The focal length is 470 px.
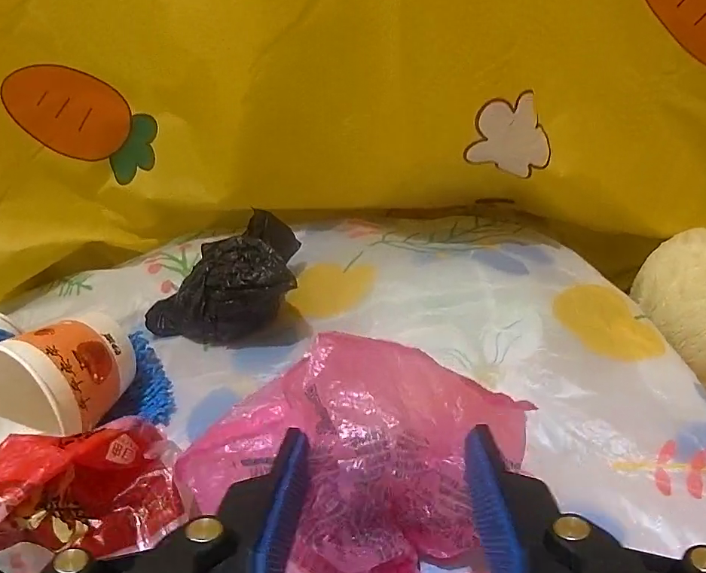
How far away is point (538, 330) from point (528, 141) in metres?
0.126

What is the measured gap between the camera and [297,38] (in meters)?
0.258

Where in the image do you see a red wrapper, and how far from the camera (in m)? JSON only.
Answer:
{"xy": [80, 492], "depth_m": 0.125}

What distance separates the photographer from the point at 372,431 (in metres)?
0.112

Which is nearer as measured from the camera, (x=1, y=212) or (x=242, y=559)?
(x=242, y=559)

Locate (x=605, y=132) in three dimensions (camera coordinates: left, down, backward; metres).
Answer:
(-0.194, -0.126, -0.313)

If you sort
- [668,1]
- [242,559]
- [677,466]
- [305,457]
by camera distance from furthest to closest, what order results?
1. [668,1]
2. [677,466]
3. [305,457]
4. [242,559]

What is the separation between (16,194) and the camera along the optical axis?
0.333 meters

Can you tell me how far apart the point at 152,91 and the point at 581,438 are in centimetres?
37.9

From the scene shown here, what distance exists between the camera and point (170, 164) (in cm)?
35.6

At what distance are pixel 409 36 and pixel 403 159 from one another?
88 mm

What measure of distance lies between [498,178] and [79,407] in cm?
28.9

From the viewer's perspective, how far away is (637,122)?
327 mm

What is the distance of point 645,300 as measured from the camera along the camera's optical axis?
0.309 meters

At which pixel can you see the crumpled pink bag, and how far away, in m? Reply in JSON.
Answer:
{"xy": [366, 432], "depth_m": 0.111}

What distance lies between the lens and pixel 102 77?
1.065ft

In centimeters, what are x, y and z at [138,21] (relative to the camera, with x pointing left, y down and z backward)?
(16.6, -20.6, -28.9)

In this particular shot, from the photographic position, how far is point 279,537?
7.9cm

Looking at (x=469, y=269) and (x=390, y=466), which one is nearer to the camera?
(x=390, y=466)
